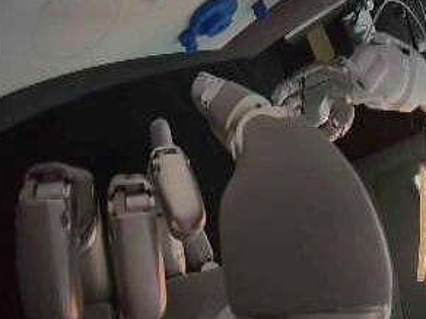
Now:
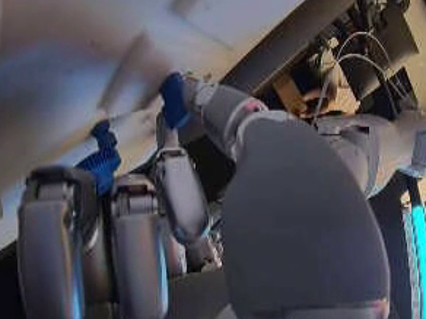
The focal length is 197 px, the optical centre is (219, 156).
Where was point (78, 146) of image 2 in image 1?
out of view
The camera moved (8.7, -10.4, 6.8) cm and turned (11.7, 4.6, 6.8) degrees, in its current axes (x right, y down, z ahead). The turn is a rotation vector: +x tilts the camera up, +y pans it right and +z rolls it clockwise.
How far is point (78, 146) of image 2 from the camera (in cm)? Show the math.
Same point in image 1: out of view, so can't triangulate
Estimated depth ≈ 12.2 cm
